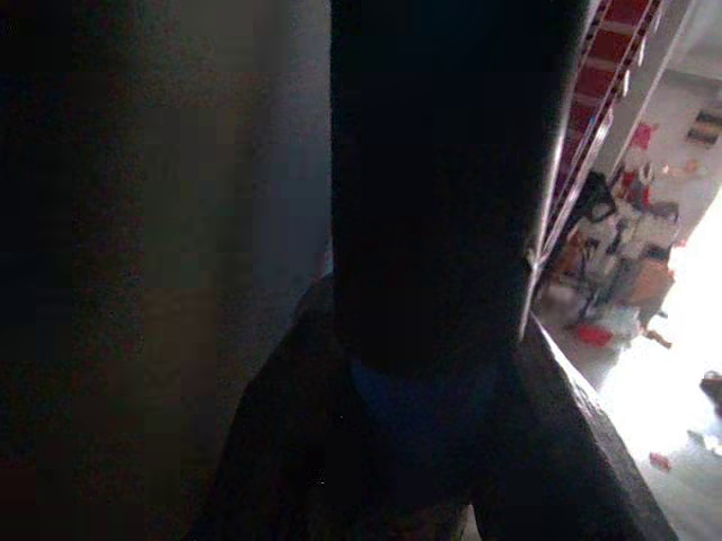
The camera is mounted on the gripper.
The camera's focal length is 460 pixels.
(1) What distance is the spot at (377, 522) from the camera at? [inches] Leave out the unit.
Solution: 2.7
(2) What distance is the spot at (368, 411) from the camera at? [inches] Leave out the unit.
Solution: 2.5
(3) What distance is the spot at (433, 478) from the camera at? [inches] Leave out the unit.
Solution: 2.7
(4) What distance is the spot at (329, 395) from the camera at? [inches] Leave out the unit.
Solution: 2.4
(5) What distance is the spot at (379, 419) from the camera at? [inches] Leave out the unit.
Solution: 2.5
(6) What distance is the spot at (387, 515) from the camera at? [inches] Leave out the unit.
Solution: 2.7
